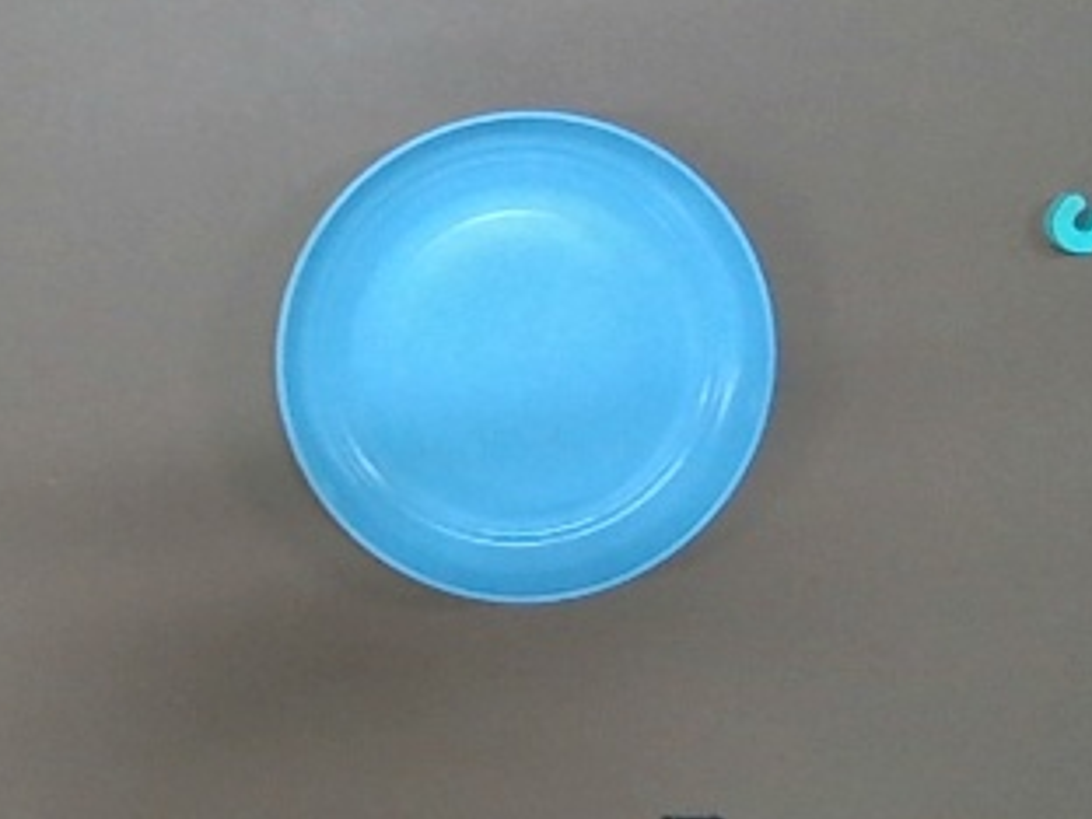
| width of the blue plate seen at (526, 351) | 198mm. |
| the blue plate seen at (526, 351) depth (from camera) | 556mm. |
